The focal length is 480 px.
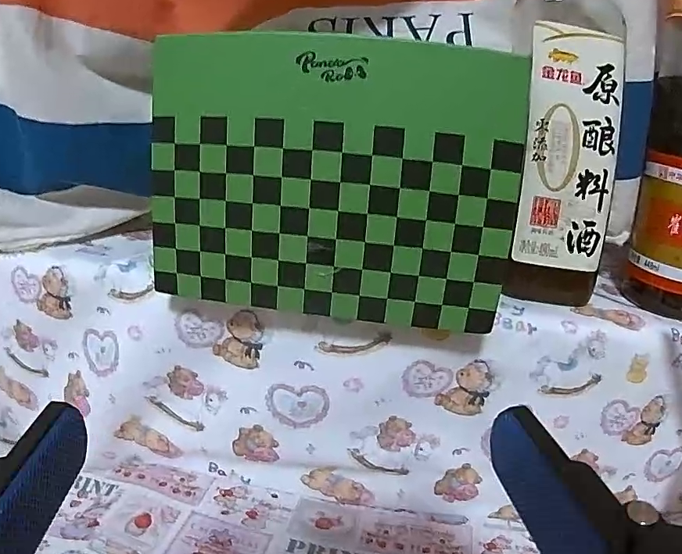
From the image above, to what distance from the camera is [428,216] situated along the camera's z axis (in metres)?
0.212

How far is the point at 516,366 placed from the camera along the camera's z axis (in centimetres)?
25.6

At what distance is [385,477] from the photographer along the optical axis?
0.946 ft

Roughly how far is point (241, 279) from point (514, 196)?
0.135 m

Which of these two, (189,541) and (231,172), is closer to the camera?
(231,172)

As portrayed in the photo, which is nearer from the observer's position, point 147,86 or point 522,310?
point 522,310

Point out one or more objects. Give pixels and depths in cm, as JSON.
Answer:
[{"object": "green checkered box", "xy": [335, 184], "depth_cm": 21.1}]

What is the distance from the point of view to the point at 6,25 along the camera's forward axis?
0.716ft

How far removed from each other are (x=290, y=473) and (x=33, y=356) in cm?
20.1

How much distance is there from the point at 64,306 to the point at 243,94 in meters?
0.186

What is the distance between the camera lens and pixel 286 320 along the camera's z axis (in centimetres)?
25.9

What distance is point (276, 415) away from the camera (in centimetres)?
27.8

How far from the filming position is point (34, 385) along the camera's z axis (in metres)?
0.300

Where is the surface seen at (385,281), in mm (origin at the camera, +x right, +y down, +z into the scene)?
(21, 2, 225)

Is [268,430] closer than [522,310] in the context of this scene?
No

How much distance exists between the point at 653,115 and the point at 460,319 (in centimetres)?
19.9

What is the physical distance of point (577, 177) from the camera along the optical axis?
0.813 ft

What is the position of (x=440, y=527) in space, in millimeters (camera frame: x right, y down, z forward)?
(69, 163, 281)
